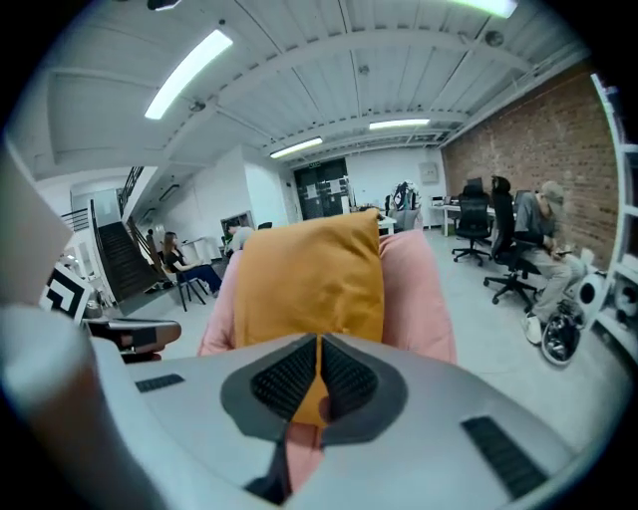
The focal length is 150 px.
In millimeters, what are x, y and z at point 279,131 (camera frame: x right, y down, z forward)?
(-892, -2655, 2571)

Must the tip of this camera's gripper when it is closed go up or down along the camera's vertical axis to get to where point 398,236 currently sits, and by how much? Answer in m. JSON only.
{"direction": "up", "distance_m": 0.108}

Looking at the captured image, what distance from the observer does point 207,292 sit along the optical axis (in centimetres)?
231.5

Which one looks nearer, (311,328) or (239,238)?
(311,328)

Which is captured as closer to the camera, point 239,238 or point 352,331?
point 352,331

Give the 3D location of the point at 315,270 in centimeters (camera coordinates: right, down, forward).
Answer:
(-1.2, 2.3, 27.1)

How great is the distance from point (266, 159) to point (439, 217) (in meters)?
5.235

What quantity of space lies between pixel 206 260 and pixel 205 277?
71.12 inches

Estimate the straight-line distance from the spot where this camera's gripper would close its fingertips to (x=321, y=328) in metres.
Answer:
0.157

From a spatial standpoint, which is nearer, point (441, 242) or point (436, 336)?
point (436, 336)

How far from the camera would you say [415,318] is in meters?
0.248

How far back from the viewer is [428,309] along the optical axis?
0.791 ft

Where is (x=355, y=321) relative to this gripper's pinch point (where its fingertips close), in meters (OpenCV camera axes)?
(0.063, 0.055, 0.134)

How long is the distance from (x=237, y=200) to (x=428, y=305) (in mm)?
3552

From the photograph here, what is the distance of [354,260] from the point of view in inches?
10.58

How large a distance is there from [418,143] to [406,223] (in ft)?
12.302

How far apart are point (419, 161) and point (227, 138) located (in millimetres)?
5004

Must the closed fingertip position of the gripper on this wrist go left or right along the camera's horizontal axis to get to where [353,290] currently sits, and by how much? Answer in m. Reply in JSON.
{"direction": "right", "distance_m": 0.061}

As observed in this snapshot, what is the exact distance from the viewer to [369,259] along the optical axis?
0.270 metres

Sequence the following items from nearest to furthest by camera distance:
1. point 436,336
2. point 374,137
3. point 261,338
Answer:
point 436,336, point 261,338, point 374,137

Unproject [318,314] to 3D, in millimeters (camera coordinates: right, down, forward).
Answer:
(-6, 99, 253)

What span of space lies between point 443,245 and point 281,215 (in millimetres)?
3899

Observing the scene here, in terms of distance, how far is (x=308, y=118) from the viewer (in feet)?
7.467

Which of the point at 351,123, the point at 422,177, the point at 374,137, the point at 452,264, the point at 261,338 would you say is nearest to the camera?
the point at 261,338

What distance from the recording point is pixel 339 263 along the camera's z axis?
26.7cm

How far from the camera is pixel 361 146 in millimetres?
3622

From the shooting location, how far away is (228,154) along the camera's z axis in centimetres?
258.3
